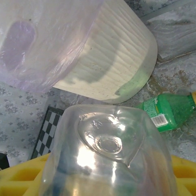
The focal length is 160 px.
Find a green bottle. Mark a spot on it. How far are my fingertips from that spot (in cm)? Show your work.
Where the fingertips would meet: pixel (106, 158), depth ~ 9.3 cm
Green bottle: pixel (173, 108), depth ~ 24.7 cm
Forward = object depth - fingertip depth = 24.7 - 9.3 = 15.4 cm
Right of the fingertips ~ 10.6 cm
Down from the fingertips ~ -1.9 cm
Straight-line distance = sqrt(forward**2 + right**2 + down**2) = sqrt(15.4**2 + 10.6**2 + (-1.9)**2) = 18.8 cm
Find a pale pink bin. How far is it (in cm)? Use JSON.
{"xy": [108, 61], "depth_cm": 28.2}
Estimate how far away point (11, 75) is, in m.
0.231
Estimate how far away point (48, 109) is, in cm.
65.4
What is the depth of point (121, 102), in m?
0.397
